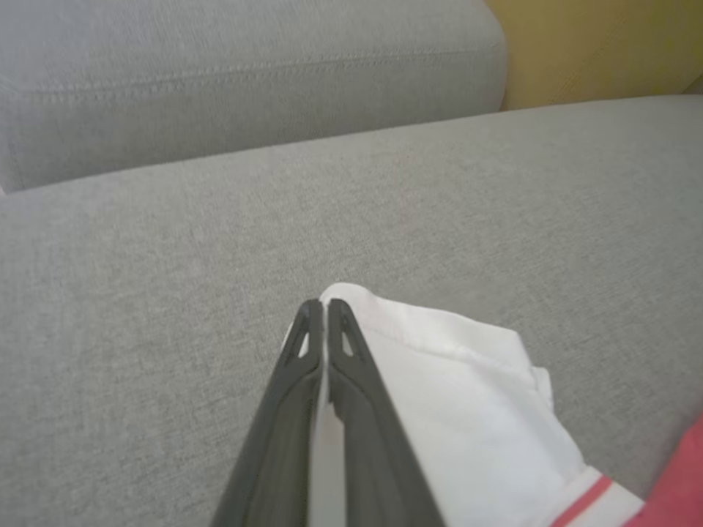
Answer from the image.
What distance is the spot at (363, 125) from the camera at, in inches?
14.5 inches
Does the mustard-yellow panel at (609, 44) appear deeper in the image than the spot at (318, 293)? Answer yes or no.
yes
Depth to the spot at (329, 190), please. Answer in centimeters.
19.5 centimeters
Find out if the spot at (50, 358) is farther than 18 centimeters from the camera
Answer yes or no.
no
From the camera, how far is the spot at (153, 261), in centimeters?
14.9 centimeters
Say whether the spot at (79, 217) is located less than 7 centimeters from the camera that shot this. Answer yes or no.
no
